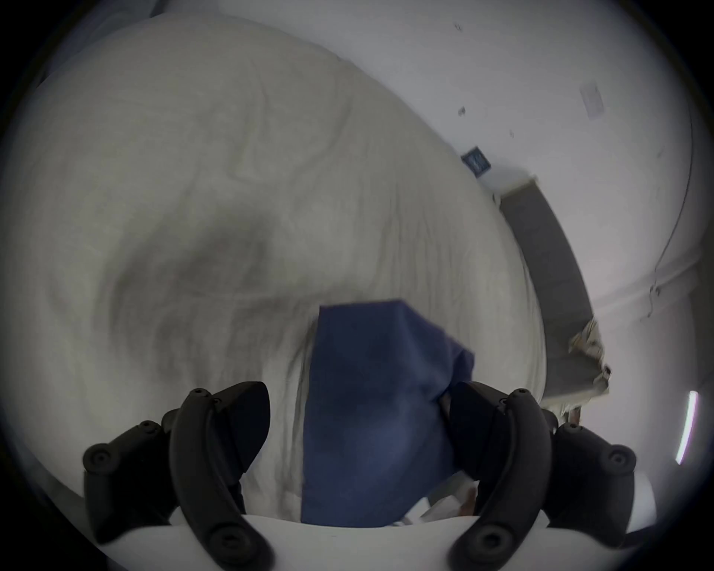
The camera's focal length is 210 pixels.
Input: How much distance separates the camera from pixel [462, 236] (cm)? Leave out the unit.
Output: 41.3
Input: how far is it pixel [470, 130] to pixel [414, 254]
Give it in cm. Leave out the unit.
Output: 102.3
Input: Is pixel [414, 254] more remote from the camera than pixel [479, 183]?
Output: no
